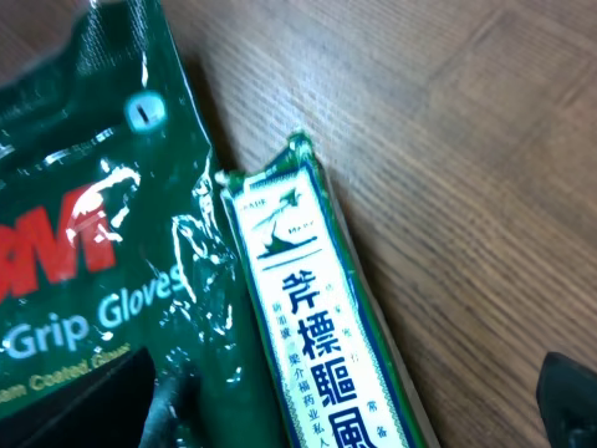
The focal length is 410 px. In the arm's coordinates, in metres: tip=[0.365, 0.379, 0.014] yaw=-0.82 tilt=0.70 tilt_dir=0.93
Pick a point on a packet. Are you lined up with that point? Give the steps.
Packet: pixel (347, 397)
Going straight down, the gripper lands at: (345, 370)
Error right in the picture ≈ 0.002 m
Error up in the picture ≈ -0.006 m
Picture right, in the arm's axes = (cos(yaw), sin(yaw)) = (cos(-0.82), sin(-0.82)) = (0.682, -0.731)
Picture up, in the arm's axes = (-sin(yaw), cos(yaw)) = (0.731, 0.682)
Move = error right * picture right + error up * picture up = 0.002 * (0.682, -0.731) + (-0.006) * (0.731, 0.682) = (-0.003, -0.006) m
Target = tip + move = (0.365, 0.379) + (-0.003, -0.006) = (0.362, 0.373) m
Distance to move = sqrt((-0.003)^2 + (-0.006)^2) = 0.007 m
Lined up (within 0.02 m)? 0.007 < 0.02, so yes
